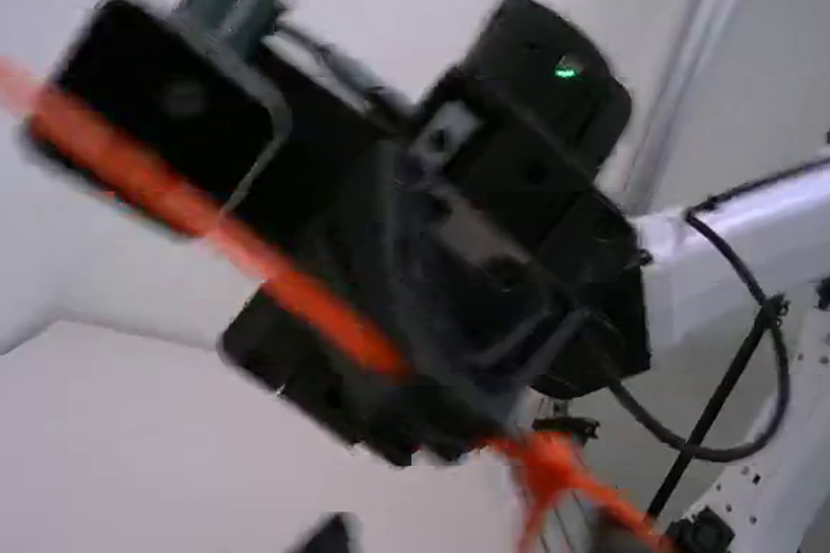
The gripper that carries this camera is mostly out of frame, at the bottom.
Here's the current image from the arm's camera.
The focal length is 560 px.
how much sideways and how much vertical for the gripper to target the green light at [567, 72]
Answer in cm. Tell me briefly.
Move the gripper 3.7 cm right and 6.9 cm up.
Along the viewing direction, how far away is the green light at [567, 72] in cm? Tell me briefly.
I'd estimate 21.0 cm.
